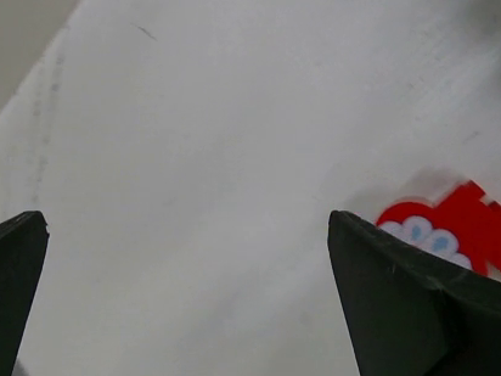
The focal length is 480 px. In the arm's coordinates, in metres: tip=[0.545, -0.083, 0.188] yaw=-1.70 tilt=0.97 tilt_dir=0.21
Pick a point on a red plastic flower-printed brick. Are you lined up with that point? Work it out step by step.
Red plastic flower-printed brick: at (469, 230)
Where the gripper would land if lowered vertically: (311, 194)
Gap right in the picture ≈ 0.089 m
Gap up in the picture ≈ -0.016 m
Picture right, in the arm's axes = (cos(yaw), sin(yaw)) = (cos(-1.70), sin(-1.70)) = (-0.129, -0.992)
Picture up, in the arm's axes = (-sin(yaw), cos(yaw)) = (0.992, -0.129)
Move = gap right × picture right + gap up × picture up = 0.089 × (-0.129, -0.992) + (-0.016) × (0.992, -0.129) = (-0.027, -0.086) m
Target = tip + move = (0.545, -0.083) + (-0.027, -0.086) = (0.518, -0.169) m
Distance to move = √((-0.027)² + (-0.086)²) = 0.090 m
Lined up (within 0.02 m)? 0.090 ≥ 0.02, so no
